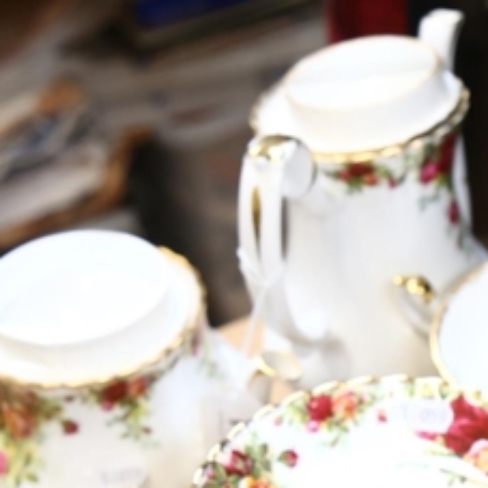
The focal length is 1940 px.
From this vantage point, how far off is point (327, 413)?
30.4 in
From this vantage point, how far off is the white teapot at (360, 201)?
32.4 in
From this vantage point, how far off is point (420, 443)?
30.3 in
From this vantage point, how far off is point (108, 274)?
33.0 in
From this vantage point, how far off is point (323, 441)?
30.3 in
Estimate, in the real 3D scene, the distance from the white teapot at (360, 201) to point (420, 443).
4.7 in
